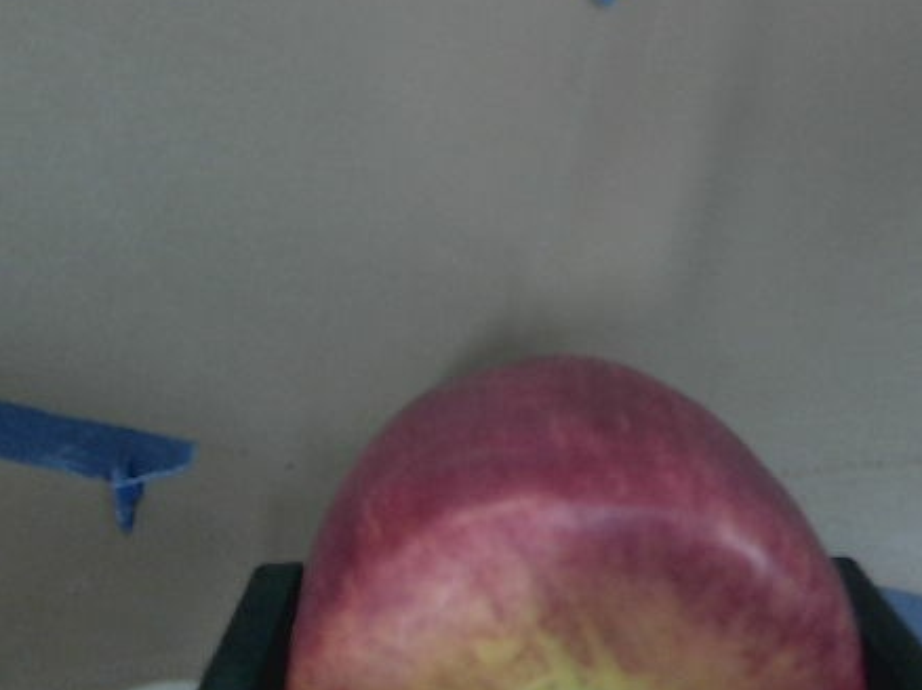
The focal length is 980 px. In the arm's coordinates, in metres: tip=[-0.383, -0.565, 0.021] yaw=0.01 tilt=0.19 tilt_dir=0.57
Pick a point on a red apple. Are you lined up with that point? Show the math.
Red apple: pixel (560, 562)
Spot straight below the gripper: (550, 595)
Gap right in the picture ≈ -0.009 m
Gap up in the picture ≈ 0.021 m
Picture right, in the arm's axes = (cos(yaw), sin(yaw)) = (cos(0.01), sin(0.01)) = (1.000, 0.010)
Picture up, in the arm's axes = (-sin(yaw), cos(yaw)) = (-0.010, 1.000)
Move = gap right · picture right + gap up · picture up = -0.009 · (1.000, 0.010) + 0.021 · (-0.010, 1.000) = (-0.009, 0.021) m
Target = tip + move = (-0.383, -0.565) + (-0.009, 0.021) = (-0.392, -0.544) m
Distance to move = √((-0.009)² + 0.021²) = 0.023 m
Lined up (within 0.02 m)? 0.023 ≥ 0.02, so no
